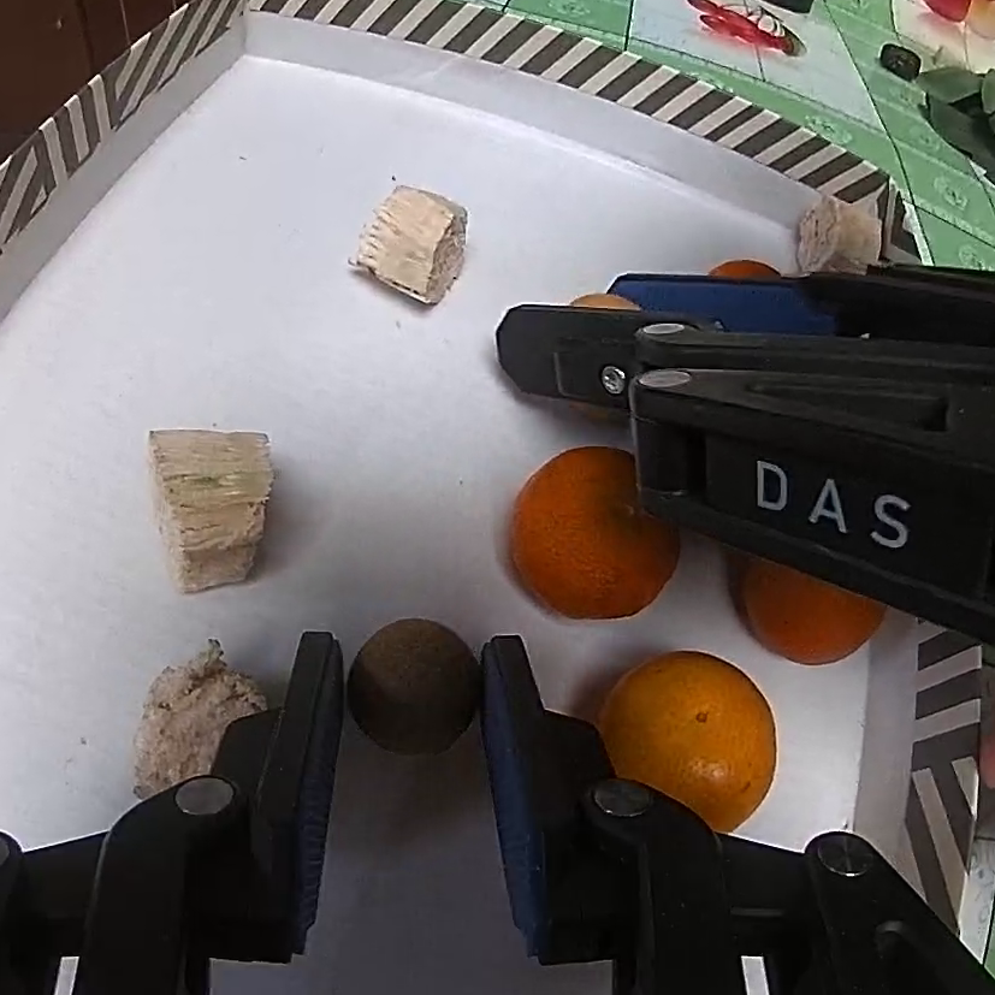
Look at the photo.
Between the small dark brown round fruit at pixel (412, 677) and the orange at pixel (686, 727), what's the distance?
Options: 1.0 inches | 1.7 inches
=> 1.7 inches
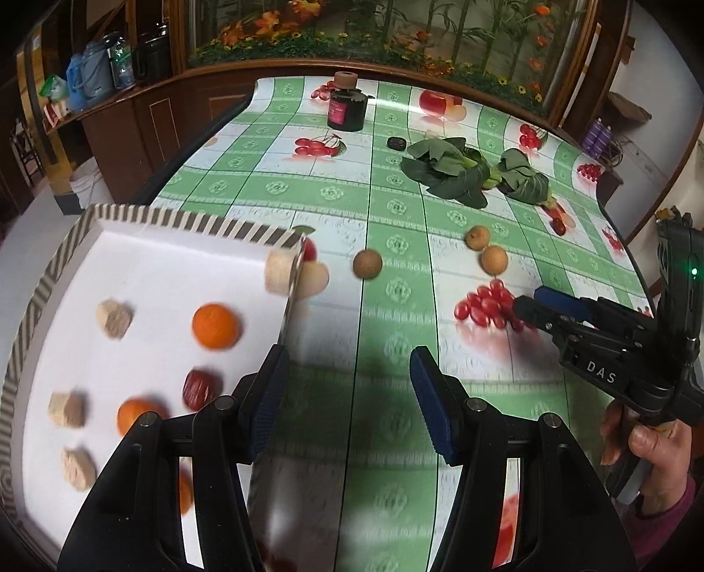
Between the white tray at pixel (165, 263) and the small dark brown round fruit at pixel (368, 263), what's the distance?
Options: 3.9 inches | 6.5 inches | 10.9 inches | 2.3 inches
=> 6.5 inches
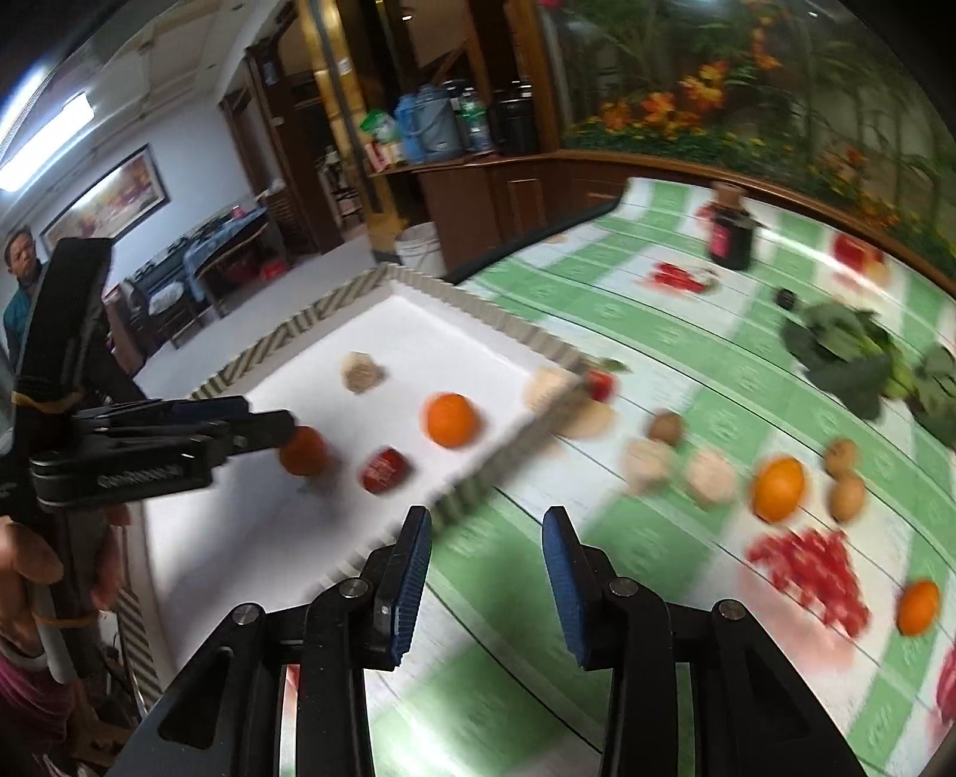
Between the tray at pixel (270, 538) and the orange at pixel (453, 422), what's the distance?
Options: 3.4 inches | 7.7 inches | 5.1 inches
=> 5.1 inches
